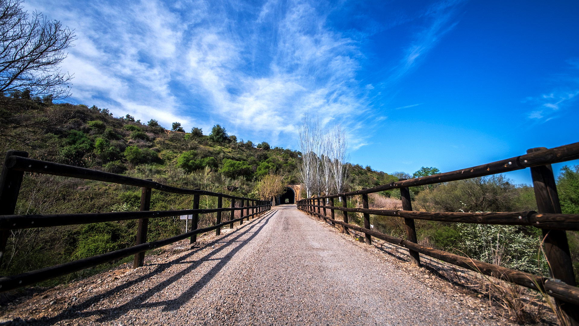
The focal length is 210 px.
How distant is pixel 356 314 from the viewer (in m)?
1.74

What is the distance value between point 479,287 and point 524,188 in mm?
7787

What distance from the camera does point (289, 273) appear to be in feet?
8.61

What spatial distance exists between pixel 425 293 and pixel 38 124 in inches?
371

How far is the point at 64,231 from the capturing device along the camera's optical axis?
7254mm

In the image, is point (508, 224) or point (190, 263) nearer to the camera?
point (508, 224)

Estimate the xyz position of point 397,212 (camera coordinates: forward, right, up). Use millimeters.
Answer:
(3174, 1595, -734)

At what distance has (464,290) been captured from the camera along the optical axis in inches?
81.2

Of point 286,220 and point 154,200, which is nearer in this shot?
point 286,220

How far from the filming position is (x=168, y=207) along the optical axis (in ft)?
43.0

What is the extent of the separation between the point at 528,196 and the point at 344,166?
17.0m

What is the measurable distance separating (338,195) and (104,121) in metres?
52.6

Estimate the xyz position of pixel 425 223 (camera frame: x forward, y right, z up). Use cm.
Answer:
(857, 544, -243)

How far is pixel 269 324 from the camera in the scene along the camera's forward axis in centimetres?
160

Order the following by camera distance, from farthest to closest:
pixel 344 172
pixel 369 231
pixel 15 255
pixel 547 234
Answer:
pixel 344 172, pixel 15 255, pixel 369 231, pixel 547 234

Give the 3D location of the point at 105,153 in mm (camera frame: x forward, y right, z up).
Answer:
(27375, -23451, 1250)

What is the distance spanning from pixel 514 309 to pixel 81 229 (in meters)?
12.0

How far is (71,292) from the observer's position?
6.77 ft

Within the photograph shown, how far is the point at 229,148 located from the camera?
61812mm

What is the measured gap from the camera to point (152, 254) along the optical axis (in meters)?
4.08

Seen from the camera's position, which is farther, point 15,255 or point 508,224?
point 15,255

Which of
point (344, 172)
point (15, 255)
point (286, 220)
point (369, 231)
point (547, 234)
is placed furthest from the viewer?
point (344, 172)

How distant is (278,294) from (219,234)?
13.7ft
